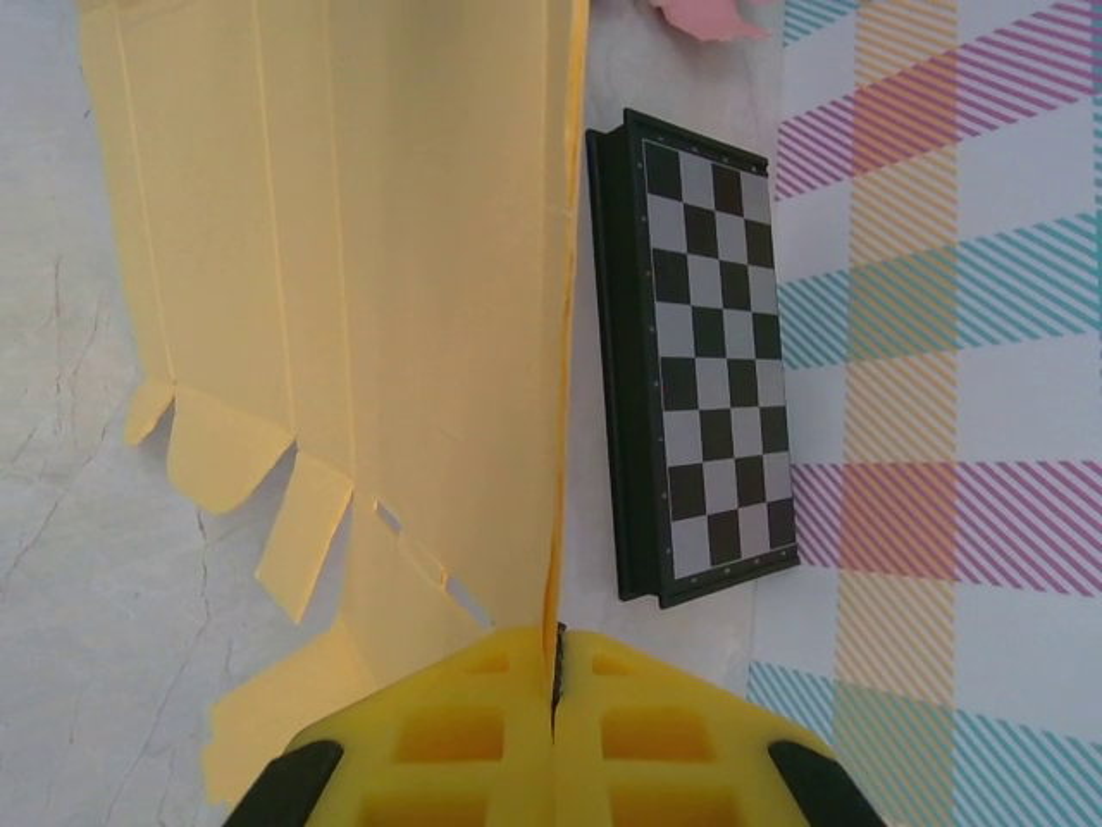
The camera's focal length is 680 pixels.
Question: Length of the chessboard at (682, 228)? I need it in cm. A rough figure will do.
Answer: 35

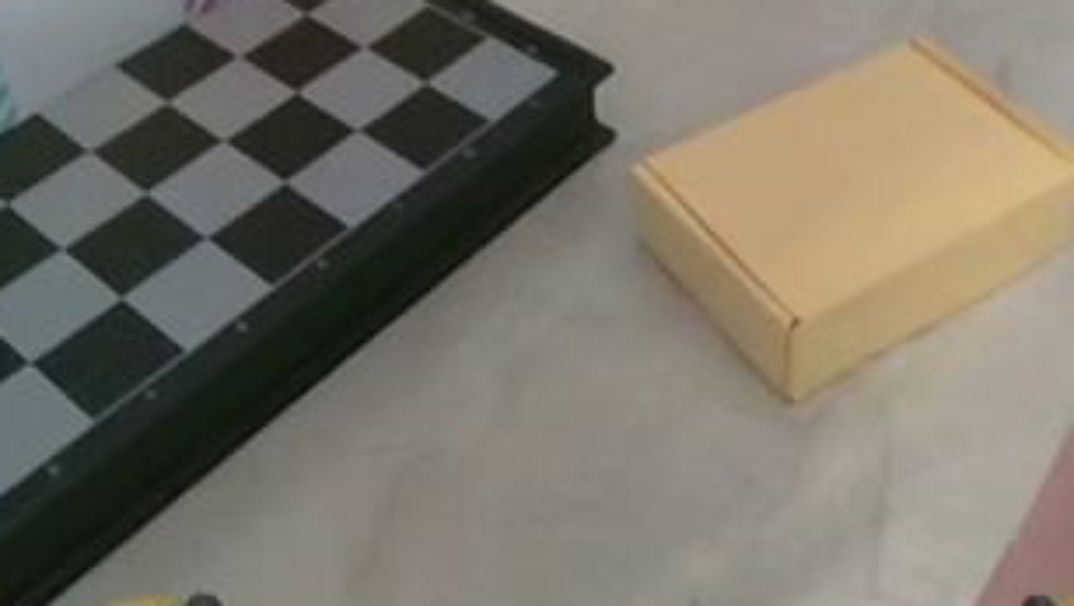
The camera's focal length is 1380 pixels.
Question: Length of the pale yellow box at (879, 197)? I need it in cm. A rough figure will do.
Answer: 16

